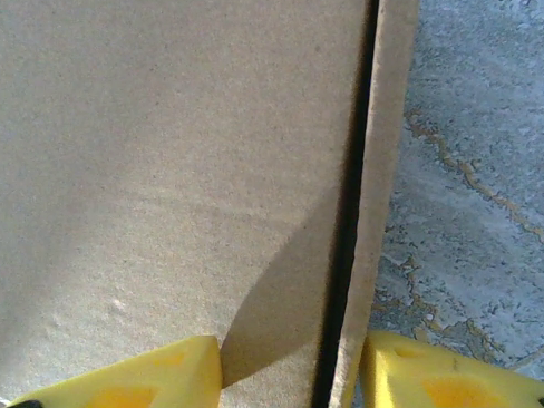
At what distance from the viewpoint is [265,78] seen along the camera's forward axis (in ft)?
0.348

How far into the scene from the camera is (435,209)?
11.2cm

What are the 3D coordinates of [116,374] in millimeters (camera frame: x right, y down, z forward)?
(-26, 29, 75)

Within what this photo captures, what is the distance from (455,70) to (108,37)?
0.093 meters

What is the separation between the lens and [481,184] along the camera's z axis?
4.20 inches

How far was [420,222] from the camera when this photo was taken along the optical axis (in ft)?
0.372

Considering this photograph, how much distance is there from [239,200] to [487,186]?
62 mm

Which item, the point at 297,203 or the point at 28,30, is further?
the point at 28,30

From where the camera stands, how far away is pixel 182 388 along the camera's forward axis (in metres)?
0.069

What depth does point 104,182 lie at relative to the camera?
0.407ft

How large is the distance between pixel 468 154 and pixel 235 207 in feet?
0.196

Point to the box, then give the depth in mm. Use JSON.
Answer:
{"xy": [151, 144], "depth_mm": 118}

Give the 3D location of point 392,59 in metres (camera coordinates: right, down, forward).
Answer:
(0.027, -0.032, 0.094)

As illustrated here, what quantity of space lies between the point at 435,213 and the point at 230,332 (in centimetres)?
6.1

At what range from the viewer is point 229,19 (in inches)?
4.28

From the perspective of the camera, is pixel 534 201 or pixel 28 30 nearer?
pixel 534 201

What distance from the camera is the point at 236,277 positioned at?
0.111m
